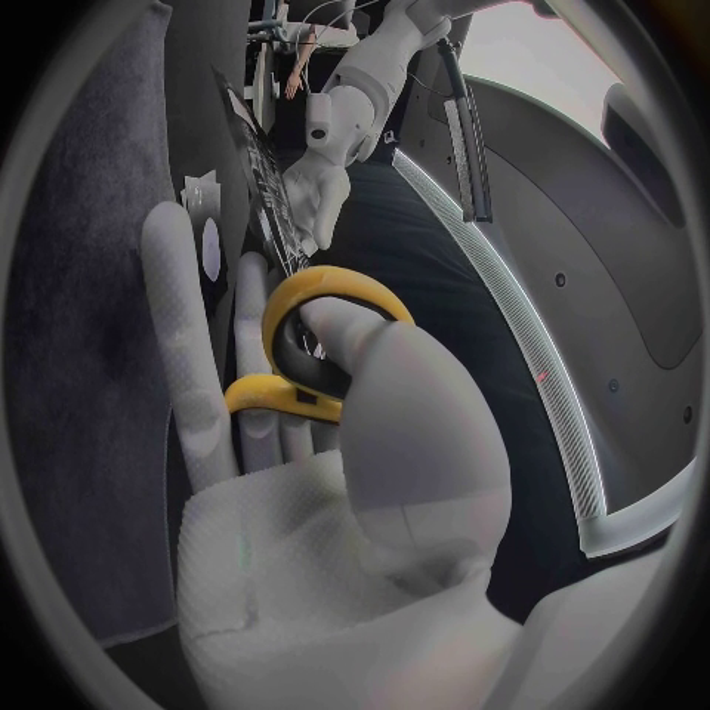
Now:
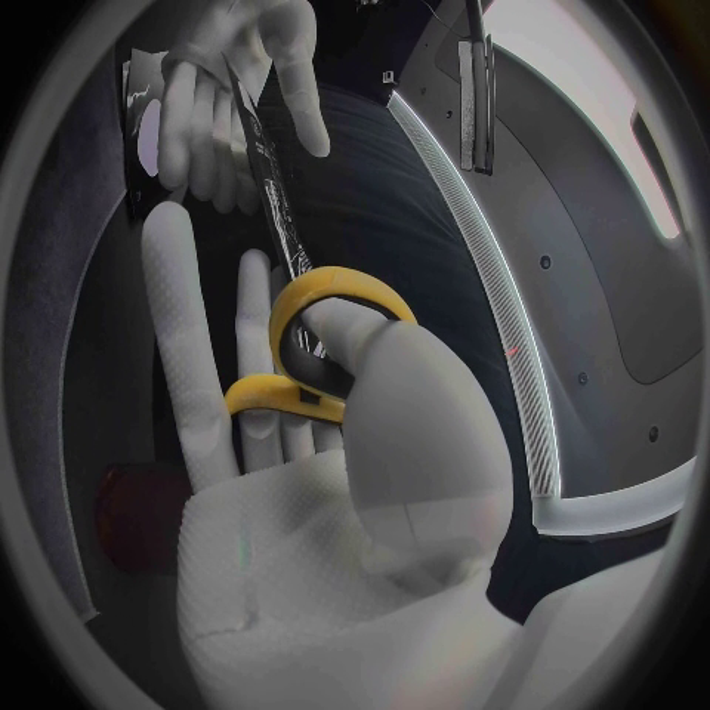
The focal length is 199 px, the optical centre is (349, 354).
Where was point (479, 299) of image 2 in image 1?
[503, 333]
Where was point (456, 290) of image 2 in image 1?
[478, 330]
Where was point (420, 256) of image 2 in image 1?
[440, 305]
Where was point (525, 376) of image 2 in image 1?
[558, 399]
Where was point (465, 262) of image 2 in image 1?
[484, 300]
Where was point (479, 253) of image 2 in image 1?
[497, 287]
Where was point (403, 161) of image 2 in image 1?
[413, 216]
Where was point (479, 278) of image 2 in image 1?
[500, 312]
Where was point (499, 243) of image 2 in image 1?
[513, 273]
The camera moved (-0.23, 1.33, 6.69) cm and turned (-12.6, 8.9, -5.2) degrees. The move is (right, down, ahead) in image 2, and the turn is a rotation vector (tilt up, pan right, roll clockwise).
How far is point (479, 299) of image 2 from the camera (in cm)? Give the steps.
Same point in image 1: (503, 333)
Lens distortion: too large to triangulate
Depth ≈ 124.0 cm
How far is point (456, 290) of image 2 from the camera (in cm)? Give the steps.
Same point in image 1: (478, 330)
Lens distortion: too large to triangulate
Depth ≈ 113.4 cm
